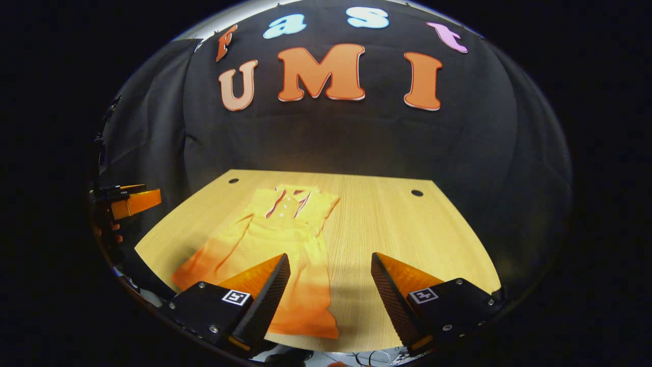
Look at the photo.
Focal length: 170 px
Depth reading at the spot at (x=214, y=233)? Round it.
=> 15 in
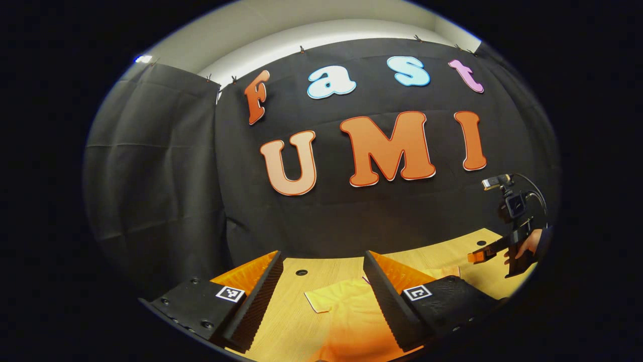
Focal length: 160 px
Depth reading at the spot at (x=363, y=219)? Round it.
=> 27 in
